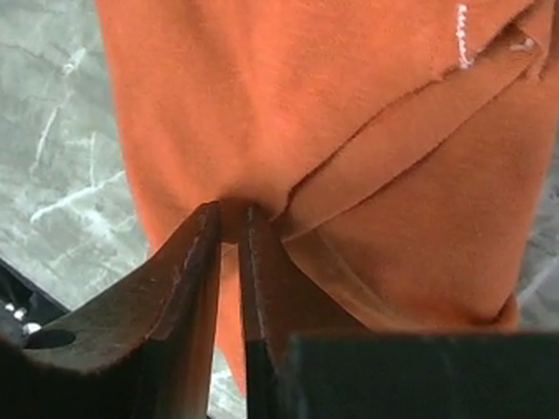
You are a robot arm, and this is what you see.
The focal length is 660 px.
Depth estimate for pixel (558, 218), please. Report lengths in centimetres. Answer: 11.9
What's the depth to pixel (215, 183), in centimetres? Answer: 14.6
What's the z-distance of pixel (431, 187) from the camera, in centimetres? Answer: 11.9
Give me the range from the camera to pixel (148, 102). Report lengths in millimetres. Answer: 141
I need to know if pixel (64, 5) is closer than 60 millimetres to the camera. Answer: nope
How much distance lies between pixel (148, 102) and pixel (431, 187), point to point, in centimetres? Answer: 6.3
